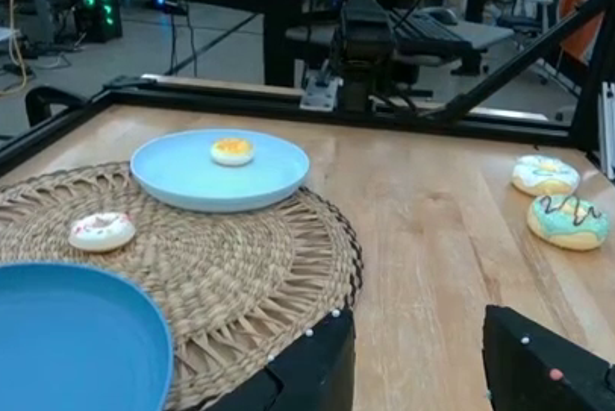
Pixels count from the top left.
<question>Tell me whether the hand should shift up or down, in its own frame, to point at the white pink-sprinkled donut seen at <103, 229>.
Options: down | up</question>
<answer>down</answer>
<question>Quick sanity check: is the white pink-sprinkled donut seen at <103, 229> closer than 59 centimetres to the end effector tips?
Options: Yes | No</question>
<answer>Yes</answer>
